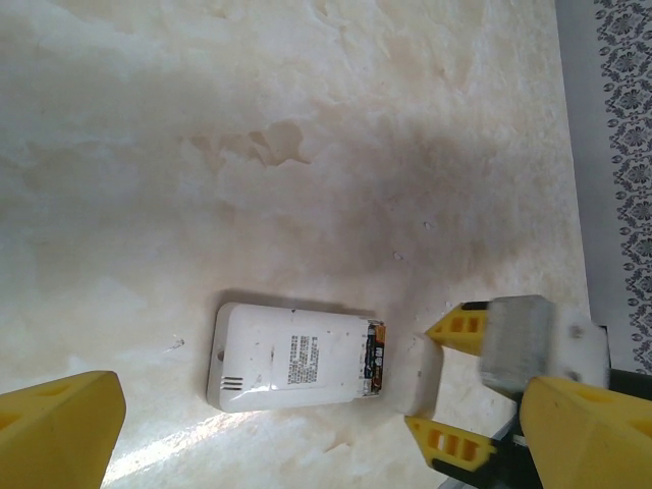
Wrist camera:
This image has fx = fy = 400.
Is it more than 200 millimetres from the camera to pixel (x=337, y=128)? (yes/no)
yes
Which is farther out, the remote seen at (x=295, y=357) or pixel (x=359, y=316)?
pixel (x=359, y=316)
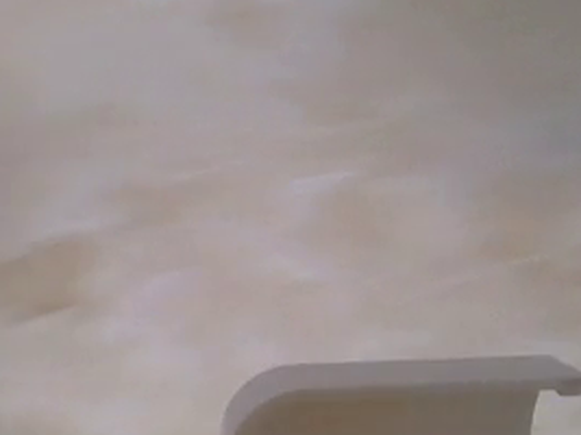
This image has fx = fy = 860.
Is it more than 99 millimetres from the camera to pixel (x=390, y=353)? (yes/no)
yes
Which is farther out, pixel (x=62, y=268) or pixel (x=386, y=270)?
pixel (x=62, y=268)
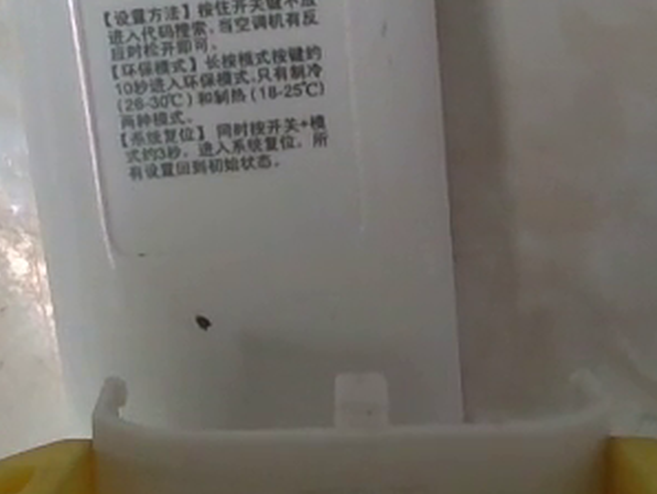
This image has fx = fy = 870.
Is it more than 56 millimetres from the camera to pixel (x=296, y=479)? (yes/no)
yes
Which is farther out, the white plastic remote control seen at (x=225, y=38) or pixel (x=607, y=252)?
pixel (x=607, y=252)
